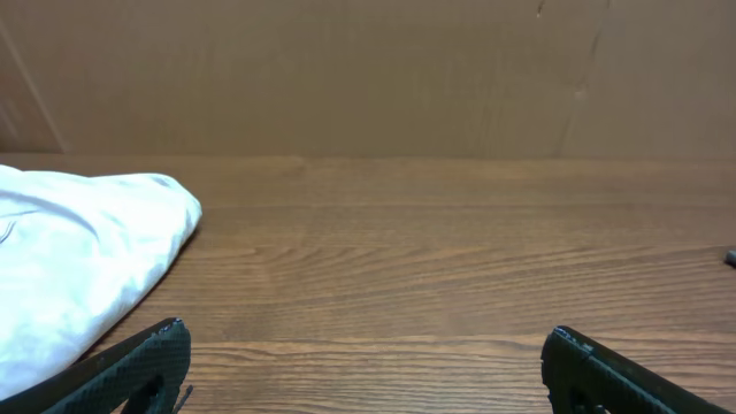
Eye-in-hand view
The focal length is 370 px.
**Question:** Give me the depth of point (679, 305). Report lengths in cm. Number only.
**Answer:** 34.2

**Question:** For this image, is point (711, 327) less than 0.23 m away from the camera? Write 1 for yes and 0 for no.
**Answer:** 0

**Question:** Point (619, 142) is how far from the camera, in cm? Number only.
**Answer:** 62.7

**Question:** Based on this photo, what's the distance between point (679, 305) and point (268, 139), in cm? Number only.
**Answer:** 54.6

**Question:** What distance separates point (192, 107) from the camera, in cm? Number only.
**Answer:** 55.4

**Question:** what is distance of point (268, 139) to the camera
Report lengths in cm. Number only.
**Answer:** 58.8

